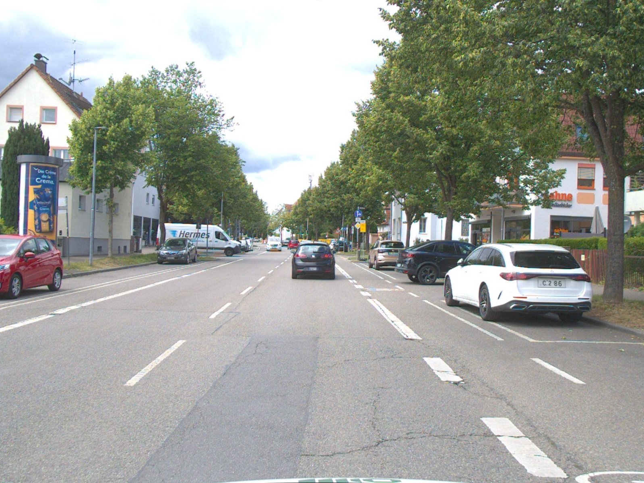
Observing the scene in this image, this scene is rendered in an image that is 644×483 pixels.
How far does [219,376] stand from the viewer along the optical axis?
735 centimetres

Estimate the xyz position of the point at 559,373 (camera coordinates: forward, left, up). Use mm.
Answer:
(7638, -2779, -1476)

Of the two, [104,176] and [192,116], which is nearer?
[104,176]

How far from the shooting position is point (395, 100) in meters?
29.5

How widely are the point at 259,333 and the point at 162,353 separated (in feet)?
7.29

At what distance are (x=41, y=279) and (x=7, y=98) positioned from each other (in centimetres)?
2777

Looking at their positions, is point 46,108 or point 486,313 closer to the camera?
point 486,313

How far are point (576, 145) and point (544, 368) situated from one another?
1072 cm

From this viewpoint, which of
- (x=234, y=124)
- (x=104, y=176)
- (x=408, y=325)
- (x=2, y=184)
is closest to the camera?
(x=408, y=325)

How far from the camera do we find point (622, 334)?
10980 mm

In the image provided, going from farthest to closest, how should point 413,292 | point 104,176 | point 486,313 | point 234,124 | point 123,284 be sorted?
1. point 234,124
2. point 104,176
3. point 123,284
4. point 413,292
5. point 486,313

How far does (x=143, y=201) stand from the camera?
70069 mm

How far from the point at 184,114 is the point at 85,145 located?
31.2 feet

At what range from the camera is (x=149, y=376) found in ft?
23.6

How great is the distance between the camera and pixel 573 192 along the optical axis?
42.5 m

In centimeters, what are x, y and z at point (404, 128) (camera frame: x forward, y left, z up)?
(2874, -364, 477)

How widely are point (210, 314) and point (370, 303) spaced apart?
4.43m

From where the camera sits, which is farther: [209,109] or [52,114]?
[209,109]

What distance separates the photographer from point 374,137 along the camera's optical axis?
29.2 m

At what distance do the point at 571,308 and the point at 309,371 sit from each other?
5728 millimetres

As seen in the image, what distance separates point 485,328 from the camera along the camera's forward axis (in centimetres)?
1146

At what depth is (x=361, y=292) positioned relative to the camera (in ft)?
62.4

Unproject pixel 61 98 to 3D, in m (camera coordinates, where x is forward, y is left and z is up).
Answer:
(40.22, 16.18, 8.51)
